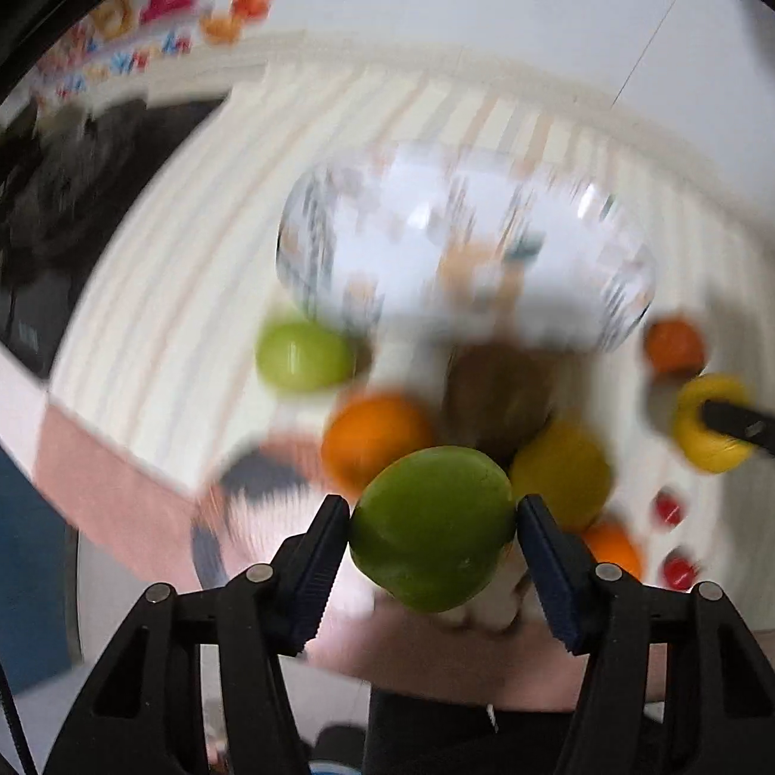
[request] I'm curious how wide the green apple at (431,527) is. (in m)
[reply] 0.045 meters
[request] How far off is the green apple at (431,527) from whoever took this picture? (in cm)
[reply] 9.2 centimeters
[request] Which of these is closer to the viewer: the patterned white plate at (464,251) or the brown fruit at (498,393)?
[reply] The brown fruit
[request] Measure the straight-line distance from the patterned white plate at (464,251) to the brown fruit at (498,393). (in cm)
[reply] 12.6 centimeters
